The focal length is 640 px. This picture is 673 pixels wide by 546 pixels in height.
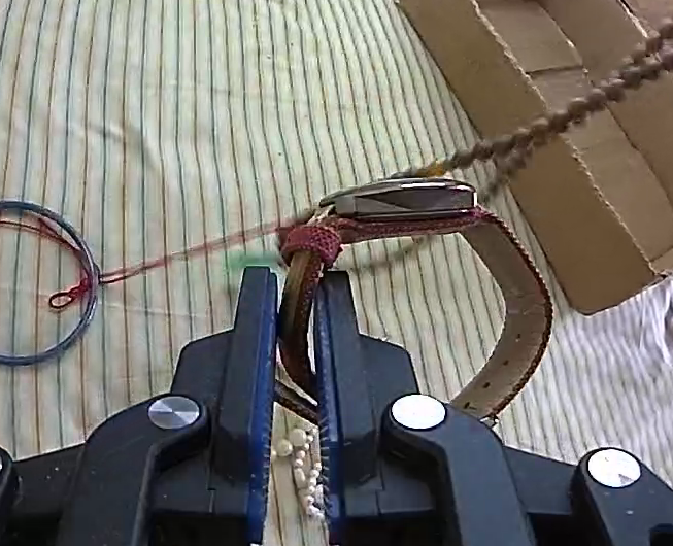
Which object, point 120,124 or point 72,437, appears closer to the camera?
point 72,437

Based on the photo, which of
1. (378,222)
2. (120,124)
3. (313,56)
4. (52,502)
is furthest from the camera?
(313,56)

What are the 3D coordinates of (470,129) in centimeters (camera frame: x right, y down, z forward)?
(8.5, -8.8, 38.8)

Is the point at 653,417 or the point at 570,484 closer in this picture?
the point at 570,484

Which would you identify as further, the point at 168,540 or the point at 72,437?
the point at 72,437

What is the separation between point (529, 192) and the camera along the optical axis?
36.4 centimetres

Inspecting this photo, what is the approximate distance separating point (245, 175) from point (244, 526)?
247mm

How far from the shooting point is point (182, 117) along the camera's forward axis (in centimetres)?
30.2

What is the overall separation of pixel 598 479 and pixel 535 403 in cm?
26.8

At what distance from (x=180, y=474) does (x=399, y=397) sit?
32mm

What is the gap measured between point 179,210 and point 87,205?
42 millimetres

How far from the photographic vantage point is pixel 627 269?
321mm

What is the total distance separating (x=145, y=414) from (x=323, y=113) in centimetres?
28.3

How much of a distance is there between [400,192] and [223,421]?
0.059 m

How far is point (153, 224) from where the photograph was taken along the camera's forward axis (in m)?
0.275

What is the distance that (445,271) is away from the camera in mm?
334

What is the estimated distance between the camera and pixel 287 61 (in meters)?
0.346

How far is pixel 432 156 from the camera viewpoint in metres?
0.363

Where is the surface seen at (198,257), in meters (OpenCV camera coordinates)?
(-0.061, -0.006, 0.278)

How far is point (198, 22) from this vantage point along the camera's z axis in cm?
32.7

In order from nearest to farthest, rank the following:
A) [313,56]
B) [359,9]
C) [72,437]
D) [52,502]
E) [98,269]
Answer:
[52,502] → [72,437] → [98,269] → [313,56] → [359,9]

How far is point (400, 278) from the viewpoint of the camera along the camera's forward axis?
1.051 feet

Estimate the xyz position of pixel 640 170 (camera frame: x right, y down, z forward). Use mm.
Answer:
(233, -68, 443)
